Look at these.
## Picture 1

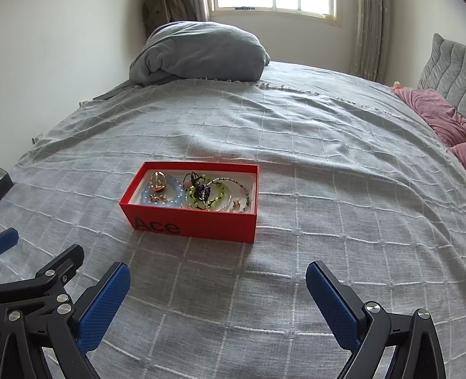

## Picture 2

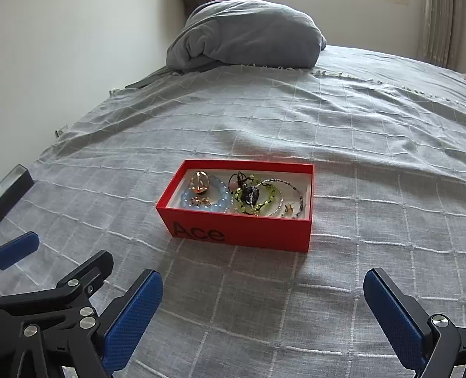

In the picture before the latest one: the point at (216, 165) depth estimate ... 30.6 cm.
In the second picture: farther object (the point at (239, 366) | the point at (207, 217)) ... The point at (207, 217).
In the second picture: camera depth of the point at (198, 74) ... 78.1 cm.
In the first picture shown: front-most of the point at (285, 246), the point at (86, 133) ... The point at (285, 246).
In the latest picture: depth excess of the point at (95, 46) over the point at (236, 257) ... 93.5 cm.
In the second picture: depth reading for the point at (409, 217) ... 26.5 cm.
